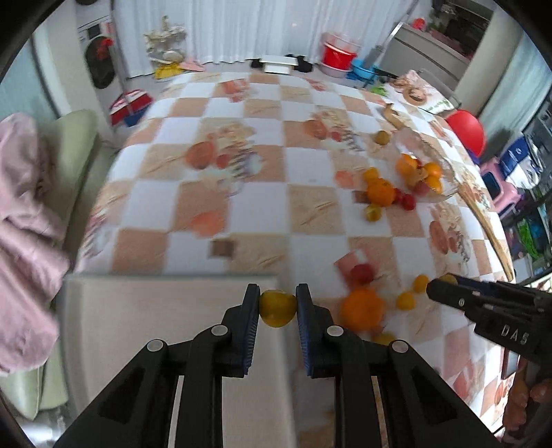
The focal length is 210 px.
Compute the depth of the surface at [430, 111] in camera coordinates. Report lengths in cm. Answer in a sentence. Relative to the camera, the surface at [430, 111] sits at a depth of 77.1 cm.
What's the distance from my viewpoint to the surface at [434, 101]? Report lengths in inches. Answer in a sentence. The range from the camera to the surface at [434, 101] is 28.8 in.
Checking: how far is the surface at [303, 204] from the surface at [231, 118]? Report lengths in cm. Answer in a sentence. The surface at [303, 204] and the surface at [231, 118] sit about 18.5 cm from each other.
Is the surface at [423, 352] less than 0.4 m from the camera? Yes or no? Yes.
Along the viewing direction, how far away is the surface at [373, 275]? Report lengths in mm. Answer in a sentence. The distance between the lens and the surface at [373, 275] is 197 mm.
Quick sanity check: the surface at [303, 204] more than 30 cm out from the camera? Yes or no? No.
